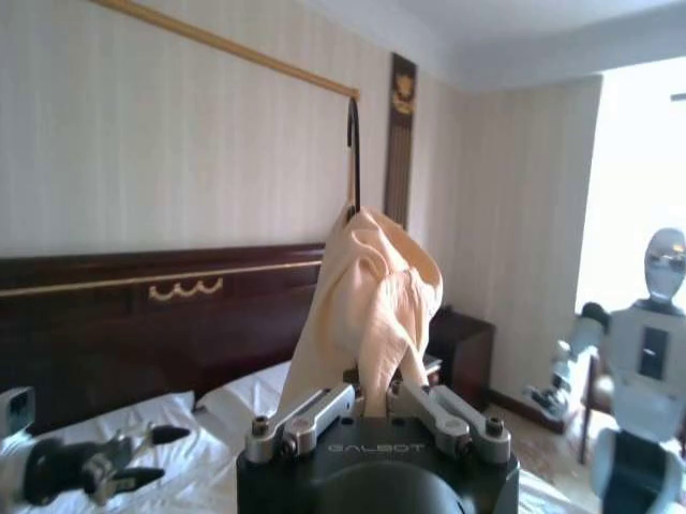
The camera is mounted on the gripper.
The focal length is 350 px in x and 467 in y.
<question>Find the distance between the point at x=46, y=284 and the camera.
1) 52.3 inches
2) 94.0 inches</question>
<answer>1</answer>
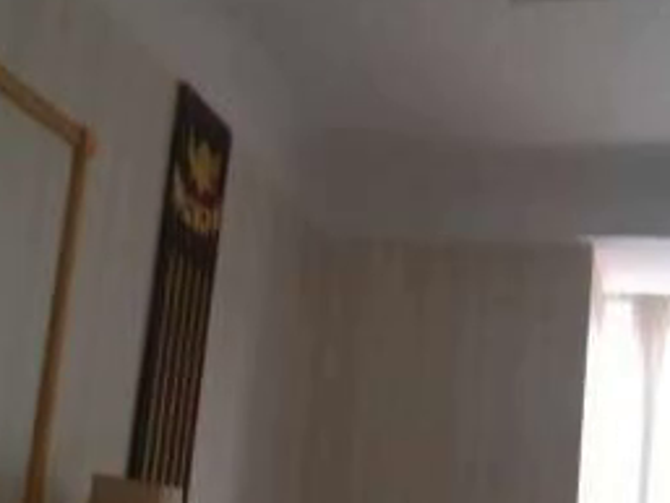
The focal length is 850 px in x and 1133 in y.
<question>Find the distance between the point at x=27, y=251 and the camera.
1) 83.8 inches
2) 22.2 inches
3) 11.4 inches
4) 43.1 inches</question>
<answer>1</answer>
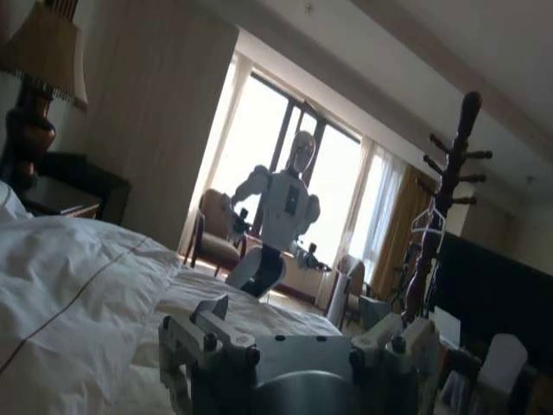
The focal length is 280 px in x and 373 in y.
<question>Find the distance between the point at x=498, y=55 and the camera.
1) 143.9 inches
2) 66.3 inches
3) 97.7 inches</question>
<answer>3</answer>
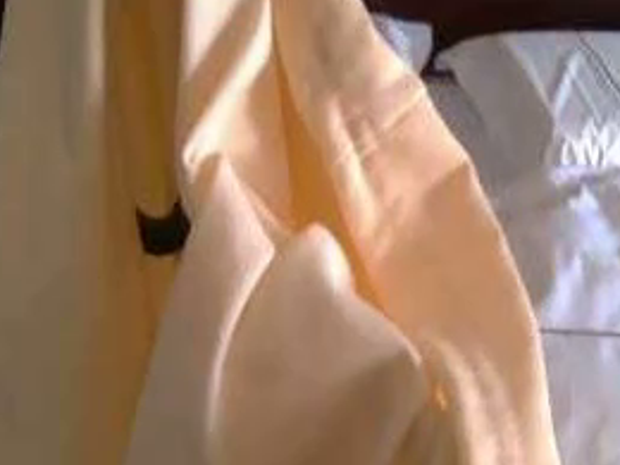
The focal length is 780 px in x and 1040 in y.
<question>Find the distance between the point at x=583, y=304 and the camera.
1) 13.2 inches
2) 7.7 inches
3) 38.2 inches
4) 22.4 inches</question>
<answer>3</answer>
